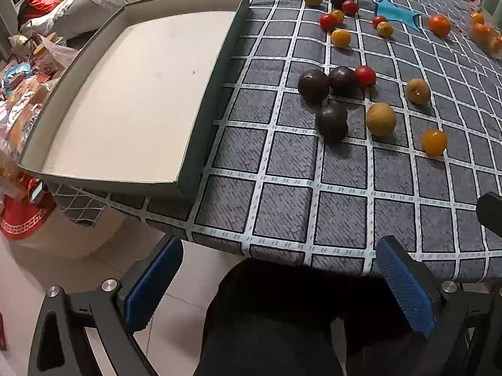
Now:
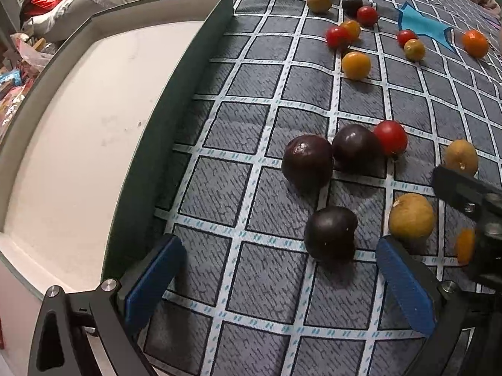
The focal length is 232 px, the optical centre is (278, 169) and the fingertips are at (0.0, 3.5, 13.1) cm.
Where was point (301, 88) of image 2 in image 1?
[304, 52]
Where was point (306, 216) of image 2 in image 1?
[315, 116]
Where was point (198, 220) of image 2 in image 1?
[243, 122]
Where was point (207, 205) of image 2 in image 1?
[249, 113]
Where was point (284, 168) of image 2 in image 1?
[298, 90]
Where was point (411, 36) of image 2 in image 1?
[382, 20]
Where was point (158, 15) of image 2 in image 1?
[185, 7]
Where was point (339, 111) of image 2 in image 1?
[331, 64]
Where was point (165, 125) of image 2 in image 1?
[220, 71]
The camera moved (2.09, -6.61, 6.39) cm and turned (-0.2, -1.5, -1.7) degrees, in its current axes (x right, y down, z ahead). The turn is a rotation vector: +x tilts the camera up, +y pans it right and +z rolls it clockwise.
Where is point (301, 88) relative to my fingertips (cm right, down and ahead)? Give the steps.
In image 1: (304, 52)
Lens distortion: too large to triangulate
Estimated depth ≈ 15.4 cm
Right of the camera ≈ 1.6 cm
Down from the camera ≈ -5.6 cm
Offset = (right, down, depth) - fingertips = (1.6, -5.6, 15.4) - (0.0, 3.5, 13.1) = (1.6, -9.1, 2.3) cm
Between the fingers? no
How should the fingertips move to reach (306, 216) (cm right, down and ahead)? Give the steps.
In image 1: (315, 116)
Lens distortion: small
With the camera's turn undone = (315, 116) rotated by (0.2, 1.5, 1.7) degrees = (323, 116)
Disparity in y = 116 - 216 = -100 px
Pixels from centre = 116 - 169 = -53 px
Depth = (focal length * move down - pixels from centre * move ahead) / disparity = (232 * (-6.61) - (-53) * 6.39) / (-100) = (-1533.52 - (-338.67)) / (-100) = -1194.85 / (-100) = 11.9 cm
Right of the camera = (x - centre x) * depth / focal length = (306 - 278) * 11.9 / 232 = 1.4 cm
Down from the camera = (y - centre y) * depth / focal length = (216 - 169) * 11.9 / 232 = 2.4 cm
Offset = (right, down, depth) - fingertips = (1.4, 2.4, 11.9) - (0.0, 3.5, 13.1) = (1.4, -1.1, -1.2) cm
Between the fingers? maybe
